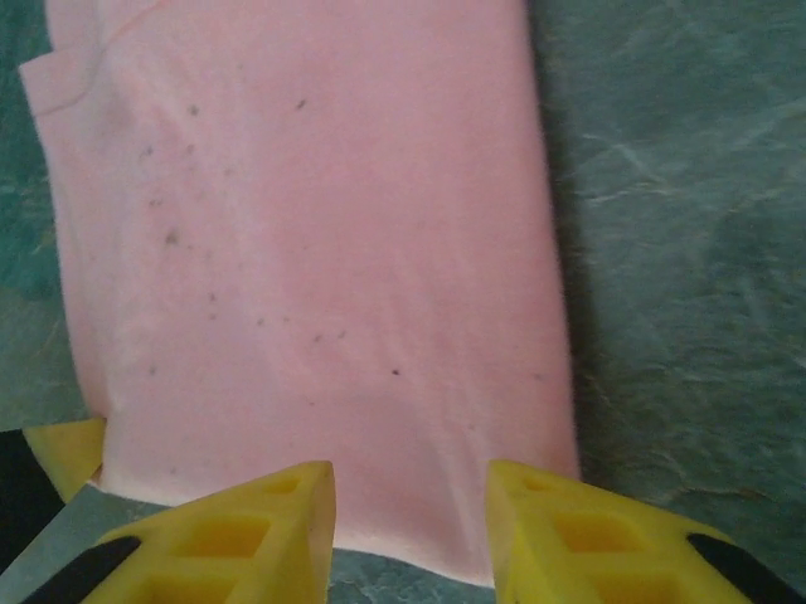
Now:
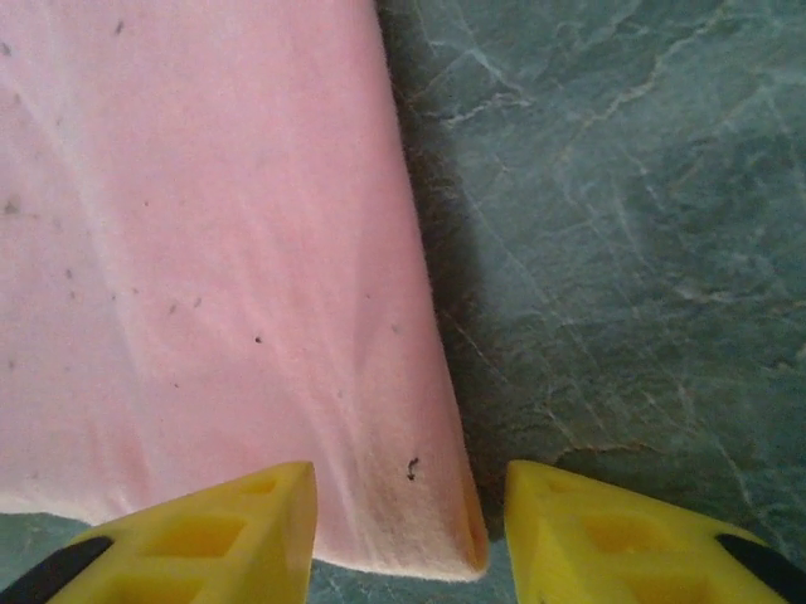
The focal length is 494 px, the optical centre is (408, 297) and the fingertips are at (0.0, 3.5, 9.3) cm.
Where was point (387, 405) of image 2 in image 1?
[520, 440]
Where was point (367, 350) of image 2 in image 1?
[505, 392]
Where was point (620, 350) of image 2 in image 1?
[739, 407]
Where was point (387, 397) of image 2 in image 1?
[521, 433]
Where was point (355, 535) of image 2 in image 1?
[472, 552]
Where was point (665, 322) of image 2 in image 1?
[784, 387]
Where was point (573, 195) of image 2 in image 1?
[704, 272]
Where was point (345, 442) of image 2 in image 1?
[471, 468]
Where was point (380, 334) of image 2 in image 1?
[520, 379]
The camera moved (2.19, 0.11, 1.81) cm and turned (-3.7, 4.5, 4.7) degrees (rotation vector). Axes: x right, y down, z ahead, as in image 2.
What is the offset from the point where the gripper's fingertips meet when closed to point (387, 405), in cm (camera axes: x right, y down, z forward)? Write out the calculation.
Match in image 1: (520, 440)
Lens distortion: small
Without the rotation = (520, 440) rotated by (3.7, -4.5, -4.7) degrees = (488, 396)
Disparity in x = 488 − 387 = 101 px
Pixels from centre = 488 − 408 = 80 px
Depth = (focal length × move right − pixels from centre × move ahead) ÷ disparity = (494 × 2.19 − 80 × 1.81) ÷ 101 = (1081.86 − 144.8) ÷ 101 = 937.06 ÷ 101 = 9.3 cm
Right of the camera = (x − centre x) × depth ÷ focal length = (387 − 408) × 9.3 ÷ 494 = -0.4 cm
Down from the camera = (y − centre y) × depth ÷ focal length = (405 − 297) × 9.3 ÷ 494 = 2.0 cm
Offset = (right, down, depth) − fingertips = (-0.4, 2.0, 9.3) − (0.0, 3.5, 9.3) = (-0.4, -1.5, 0.0) cm
Is that point where the fingertips would close? maybe
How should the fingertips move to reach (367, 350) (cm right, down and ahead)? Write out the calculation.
Match in image 1: (505, 392)
Lens distortion: small
Without the rotation = (505, 392) rotated by (3.7, -4.5, -4.7) degrees = (470, 352)
Disparity in x = 470 − 367 = 103 px
Pixels from centre = 470 − 408 = 62 px
Depth = (focal length × move right − pixels from centre × move ahead) ÷ disparity = (494 × 2.19 − 62 × 1.81) ÷ 103 = (1081.86 − 112.22) ÷ 103 = 969.64 ÷ 103 = 9.4 cm
Right of the camera = (x − centre x) × depth ÷ focal length = (367 − 408) × 9.4 ÷ 494 = -0.8 cm
Down from the camera = (y − centre y) × depth ÷ focal length = (350 − 297) × 9.4 ÷ 494 = 1.0 cm
Offset = (right, down, depth) − fingertips = (-0.8, 1.0, 9.4) − (0.0, 3.5, 9.3) = (-0.8, -2.5, 0.1) cm
Is that point where the fingertips would close? no
